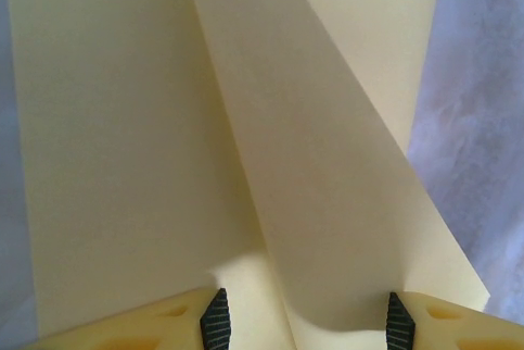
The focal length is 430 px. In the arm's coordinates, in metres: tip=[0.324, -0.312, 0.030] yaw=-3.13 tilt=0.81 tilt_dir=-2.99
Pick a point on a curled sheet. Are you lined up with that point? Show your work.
Curled sheet: at (305, 213)
Where the gripper would land if it went straight down: (296, 303)
Offset right in the picture ≈ 0.000 m
Offset up in the picture ≈ 0.023 m
Picture right, in the arm's axes = (cos(yaw), sin(yaw)) = (cos(-3.13), sin(-3.13)) = (-1.000, -0.012)
Picture up, in the arm's axes = (-sin(yaw), cos(yaw)) = (0.012, -1.000)
Move = offset right × picture right + offset up × picture up = 0.000 × (-1.000, -0.012) + 0.023 × (0.012, -1.000) = (0.000, -0.023) m
Goal = tip + move = (0.324, -0.312) + (0.000, -0.023) = (0.324, -0.335) m
Distance to move = √(0.000² + (-0.023)²) = 0.023 m
Lined up (within 0.02 m)? 0.023 ≥ 0.02, so no
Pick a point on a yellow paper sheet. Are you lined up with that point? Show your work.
Yellow paper sheet: at (353, 227)
Where the gripper would land if it went straight down: (296, 303)
Offset right in the picture ≈ 0.009 m
Offset up in the picture ≈ 0.019 m
Picture right, in the arm's axes = (cos(yaw), sin(yaw)) = (cos(-3.13), sin(-3.13)) = (-1.000, -0.012)
Picture up, in the arm's axes = (-sin(yaw), cos(yaw)) = (0.012, -1.000)
Move = offset right × picture right + offset up × picture up = 0.009 × (-1.000, -0.012) + 0.019 × (0.012, -1.000) = (-0.009, -0.019) m
Goal = tip + move = (0.324, -0.312) + (-0.009, -0.019) = (0.315, -0.331) m
Distance to move = √((-0.009)² + (-0.019)²) = 0.021 m
Lined up (within 0.02 m)? 0.021 ≥ 0.02, so no
